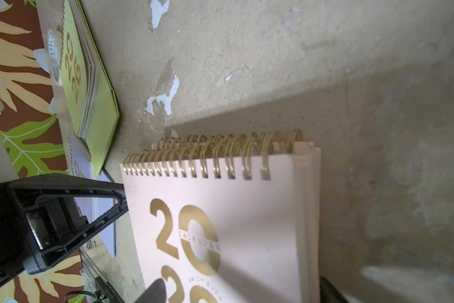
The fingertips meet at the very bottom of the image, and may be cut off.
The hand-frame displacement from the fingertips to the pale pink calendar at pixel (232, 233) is 3 mm left, 28 mm up and 5 mm forward.
